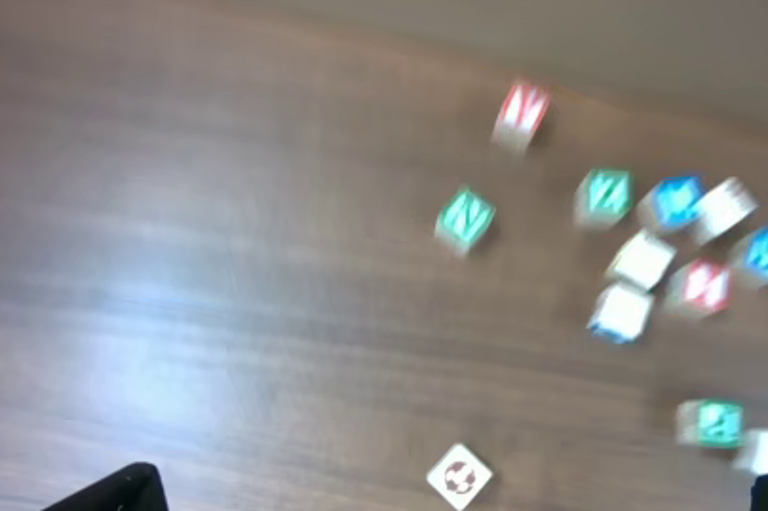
Planning a pinch grasp on the plain pale cube at (641, 264): how wide is it?

roughly 36 mm

Not the pixel distance, the real one: how far is the green-lettered cube at (462, 221) from the pale wooden cube at (527, 103)?

approx 107 mm

